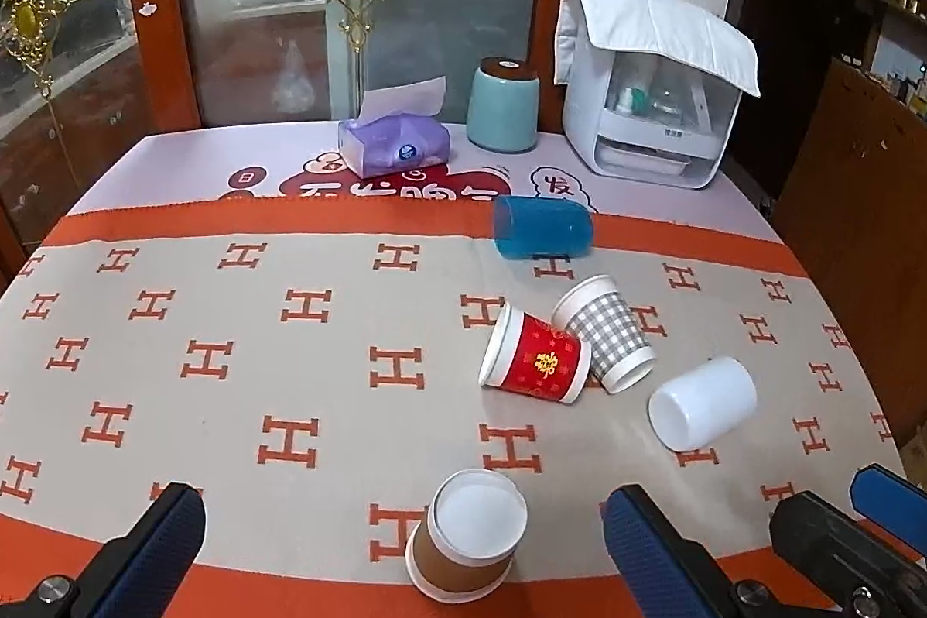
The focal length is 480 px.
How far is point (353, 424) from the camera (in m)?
0.373
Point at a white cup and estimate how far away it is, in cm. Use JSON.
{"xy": [703, 404], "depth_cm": 32.4}
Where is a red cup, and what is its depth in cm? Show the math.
Location: (533, 360)
Opposite edges: (524, 395), (552, 324)
Size in the image = √((552 - 524)² + (395 - 324)²) = 76 px
Actual size ≈ 5.9 cm
Distance from the camera = focal length · actual size / size in the image = 480 · 5.9 / 76 = 37.3 cm
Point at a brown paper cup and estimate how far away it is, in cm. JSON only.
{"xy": [467, 546], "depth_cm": 23.3}
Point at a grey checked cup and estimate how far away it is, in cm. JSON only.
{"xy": [607, 333], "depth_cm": 36.7}
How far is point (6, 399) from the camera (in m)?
0.371
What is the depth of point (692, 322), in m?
0.453
